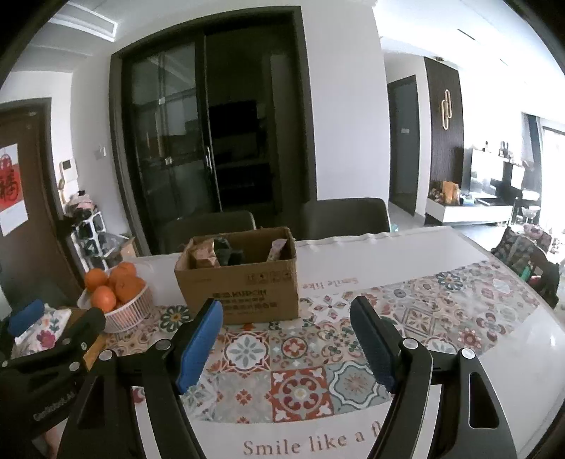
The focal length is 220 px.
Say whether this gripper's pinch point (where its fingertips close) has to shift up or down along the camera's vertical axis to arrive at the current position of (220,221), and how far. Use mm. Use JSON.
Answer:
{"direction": "up", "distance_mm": 116}

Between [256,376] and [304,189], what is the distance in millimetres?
1549

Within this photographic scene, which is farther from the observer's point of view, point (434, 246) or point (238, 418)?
point (434, 246)

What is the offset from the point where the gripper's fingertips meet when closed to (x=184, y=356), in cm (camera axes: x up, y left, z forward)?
(-0.8, 4.1, -5.9)

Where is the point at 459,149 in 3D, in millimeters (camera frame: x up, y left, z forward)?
(1304, -2425, 2107)

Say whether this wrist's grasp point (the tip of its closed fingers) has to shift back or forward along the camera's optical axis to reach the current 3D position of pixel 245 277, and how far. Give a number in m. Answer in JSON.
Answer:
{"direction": "forward", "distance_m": 0.258}

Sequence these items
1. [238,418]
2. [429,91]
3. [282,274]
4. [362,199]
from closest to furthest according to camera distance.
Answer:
[238,418]
[282,274]
[362,199]
[429,91]

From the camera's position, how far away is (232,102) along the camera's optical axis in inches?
53.96

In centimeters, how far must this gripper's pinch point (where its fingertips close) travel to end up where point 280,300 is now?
30.0

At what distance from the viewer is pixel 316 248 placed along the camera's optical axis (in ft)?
2.373

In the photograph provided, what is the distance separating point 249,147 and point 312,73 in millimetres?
744

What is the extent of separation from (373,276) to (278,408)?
0.415m

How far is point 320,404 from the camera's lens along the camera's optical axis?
27.1 cm

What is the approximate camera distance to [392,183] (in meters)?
3.292

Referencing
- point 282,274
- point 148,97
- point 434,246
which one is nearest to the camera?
point 282,274

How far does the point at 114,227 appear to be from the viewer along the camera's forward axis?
60.03 inches

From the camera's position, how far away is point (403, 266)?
0.586m

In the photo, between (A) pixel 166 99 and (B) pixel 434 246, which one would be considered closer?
(B) pixel 434 246

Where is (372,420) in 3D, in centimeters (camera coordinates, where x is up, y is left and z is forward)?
(-27.0, -13.2, 22.8)

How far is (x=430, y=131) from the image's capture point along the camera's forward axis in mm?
2058

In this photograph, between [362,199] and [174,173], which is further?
[174,173]

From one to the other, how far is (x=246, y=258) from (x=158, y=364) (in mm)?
474

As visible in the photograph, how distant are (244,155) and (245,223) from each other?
3.360 ft

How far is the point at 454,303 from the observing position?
41.1 cm

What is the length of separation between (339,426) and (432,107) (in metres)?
3.135

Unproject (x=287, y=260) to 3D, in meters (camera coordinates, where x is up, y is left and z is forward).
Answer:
(-0.031, -0.003, 0.379)

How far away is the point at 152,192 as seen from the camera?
5.118ft
